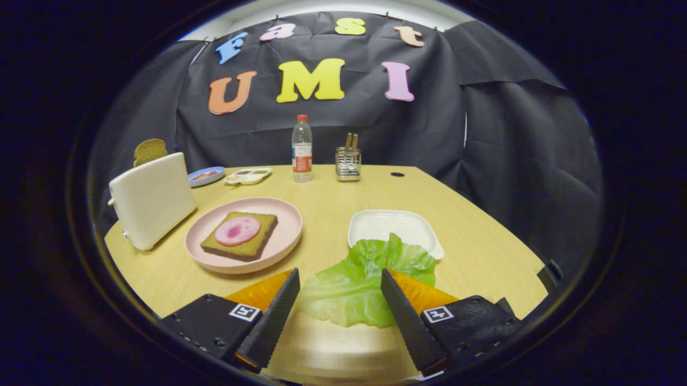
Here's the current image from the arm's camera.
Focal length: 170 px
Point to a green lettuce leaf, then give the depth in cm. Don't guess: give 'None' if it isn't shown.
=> (353, 284), 16.0 centimetres
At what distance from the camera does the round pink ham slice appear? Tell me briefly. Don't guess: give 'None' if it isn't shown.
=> In camera coordinates, the round pink ham slice has a depth of 22.5 centimetres.
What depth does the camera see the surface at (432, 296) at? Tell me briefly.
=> The camera is separated from the surface at (432, 296) by 8.4 centimetres.
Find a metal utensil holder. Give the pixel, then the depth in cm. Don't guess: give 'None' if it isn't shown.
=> (348, 161), 50.9 centimetres
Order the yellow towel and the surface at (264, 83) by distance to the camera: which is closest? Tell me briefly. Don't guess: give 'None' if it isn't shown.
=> None
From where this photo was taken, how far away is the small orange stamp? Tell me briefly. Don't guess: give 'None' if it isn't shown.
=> None
